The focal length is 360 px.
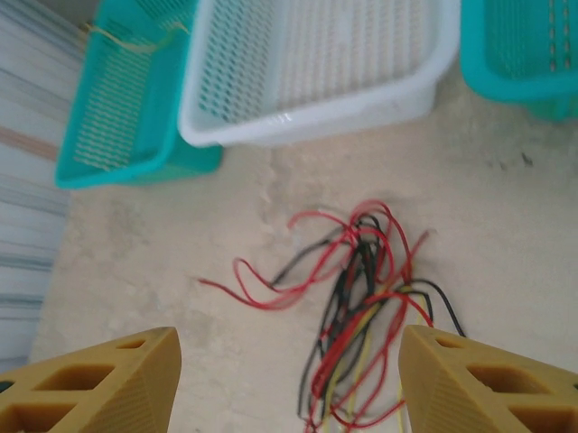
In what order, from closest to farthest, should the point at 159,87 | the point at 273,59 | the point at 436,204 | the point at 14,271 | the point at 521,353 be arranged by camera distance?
1. the point at 521,353
2. the point at 436,204
3. the point at 273,59
4. the point at 159,87
5. the point at 14,271

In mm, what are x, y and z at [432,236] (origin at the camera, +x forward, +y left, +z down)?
(301, -123, 19)

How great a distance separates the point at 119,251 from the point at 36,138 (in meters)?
0.353

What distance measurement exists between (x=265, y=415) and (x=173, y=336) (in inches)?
11.97

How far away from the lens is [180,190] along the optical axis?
0.507m

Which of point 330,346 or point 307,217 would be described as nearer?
point 330,346

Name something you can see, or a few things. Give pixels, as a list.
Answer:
- cables [361,298]

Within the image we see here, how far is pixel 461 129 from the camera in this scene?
1.018 ft

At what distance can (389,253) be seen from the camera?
29.5 cm

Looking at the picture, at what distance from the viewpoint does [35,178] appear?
0.705 m

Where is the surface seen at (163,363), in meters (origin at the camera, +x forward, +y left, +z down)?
(0.084, 0.029, 0.036)

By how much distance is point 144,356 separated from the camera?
7.5cm

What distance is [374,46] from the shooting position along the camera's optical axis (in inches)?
14.78

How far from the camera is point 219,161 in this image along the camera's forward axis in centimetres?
47.3

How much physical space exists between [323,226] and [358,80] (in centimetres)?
15.9

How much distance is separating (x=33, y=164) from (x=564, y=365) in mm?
855

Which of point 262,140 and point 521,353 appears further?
point 262,140

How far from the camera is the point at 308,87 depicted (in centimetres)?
41.3
